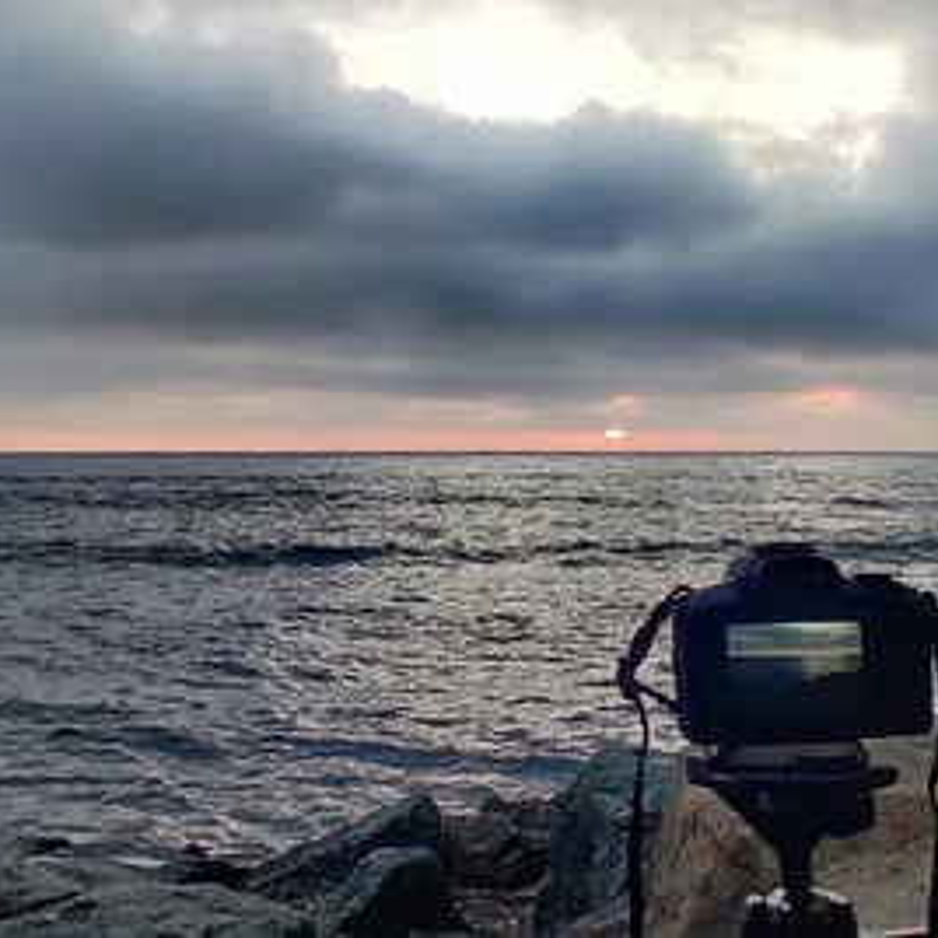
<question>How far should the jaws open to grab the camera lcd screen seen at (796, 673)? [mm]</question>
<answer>I'd say 69 mm.</answer>
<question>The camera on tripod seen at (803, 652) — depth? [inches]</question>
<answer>Roughly 38.7 in.</answer>
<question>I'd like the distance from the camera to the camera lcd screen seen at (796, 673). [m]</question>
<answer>Depth: 0.983 m.</answer>
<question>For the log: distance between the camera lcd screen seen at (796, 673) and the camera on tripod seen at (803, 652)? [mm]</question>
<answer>I get 11 mm.</answer>
